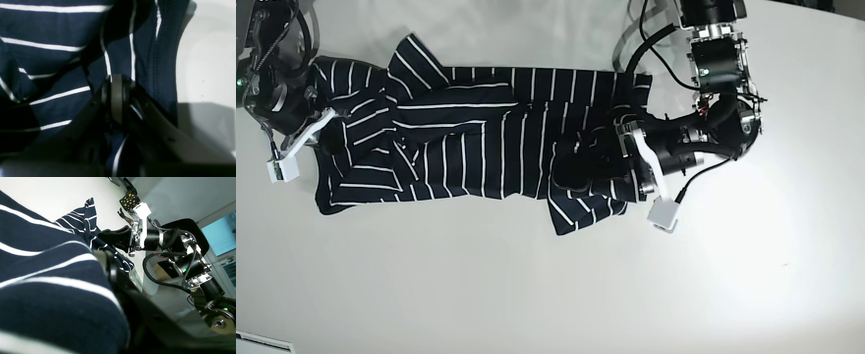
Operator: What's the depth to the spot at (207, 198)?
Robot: 1.96 metres.
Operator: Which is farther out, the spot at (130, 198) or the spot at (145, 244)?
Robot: The spot at (130, 198).
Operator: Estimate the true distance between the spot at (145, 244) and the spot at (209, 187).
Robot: 1.90 metres.
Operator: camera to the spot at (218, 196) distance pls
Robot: 1.93 metres.
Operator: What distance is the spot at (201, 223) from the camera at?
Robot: 2.11 metres.
